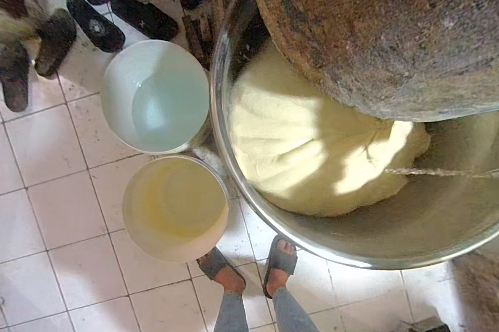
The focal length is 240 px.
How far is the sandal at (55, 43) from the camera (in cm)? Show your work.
Edge pixels: (70, 13), (36, 71)
True size ≈ 25.6 cm
Apparent size = √((70 - 36)² + (71 - 13)²) = 67 px
Distance = focal length × true size / apparent size = 240 × 25.6 / 67 = 91.7 cm
